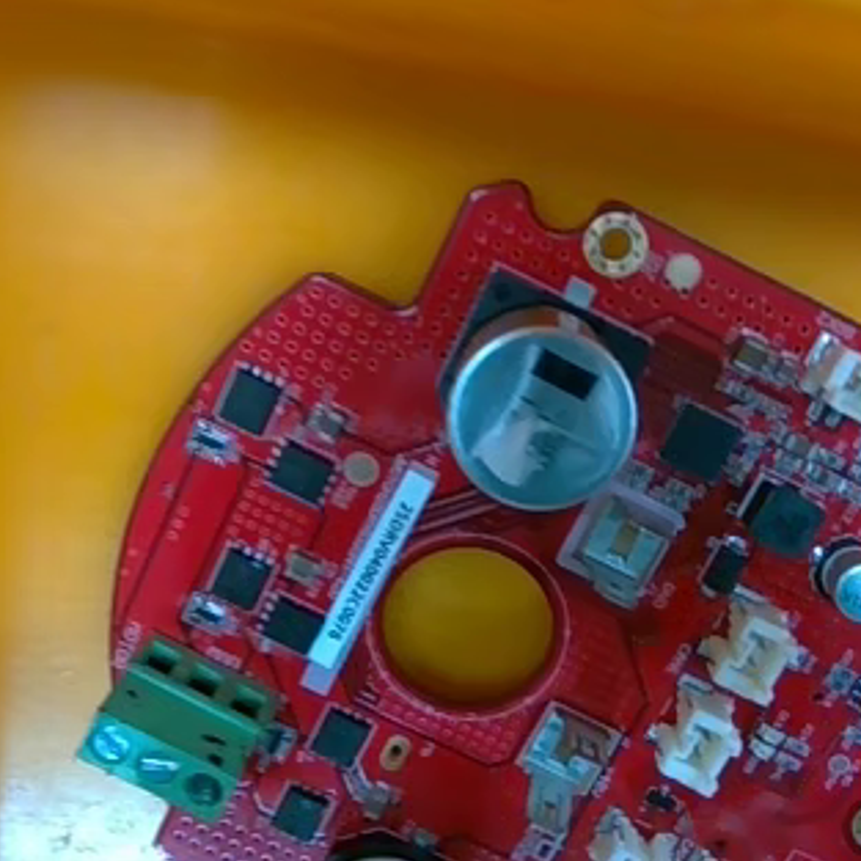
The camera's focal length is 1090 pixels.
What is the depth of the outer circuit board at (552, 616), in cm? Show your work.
True size ~ 7.2 cm
Endpoints: (434, 853), (731, 260)
Size in pixels = sqrt((731 - 434)**2 + (853 - 260)**2) = 663 px
Distance from the camera = focal length * true size / size in pixels = 1090 * 7.2 / 663 = 11.8 cm
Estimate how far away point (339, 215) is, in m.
0.11
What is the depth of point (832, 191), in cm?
11.1
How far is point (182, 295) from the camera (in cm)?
10.9
